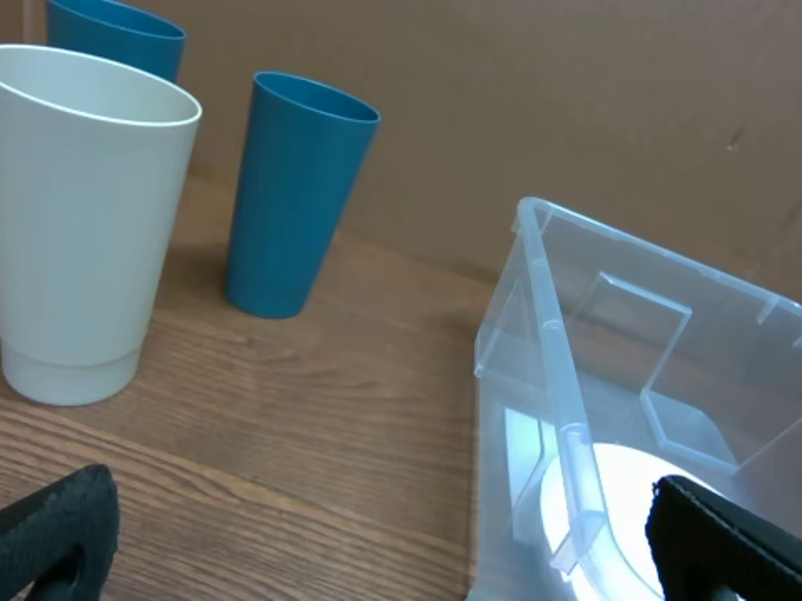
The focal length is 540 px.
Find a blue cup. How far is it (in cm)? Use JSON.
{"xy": [309, 134], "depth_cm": 34.0}
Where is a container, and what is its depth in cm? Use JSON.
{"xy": [659, 373], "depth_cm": 51.4}
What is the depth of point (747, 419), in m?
0.486
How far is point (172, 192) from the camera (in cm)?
25.5
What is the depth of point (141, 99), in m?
0.274
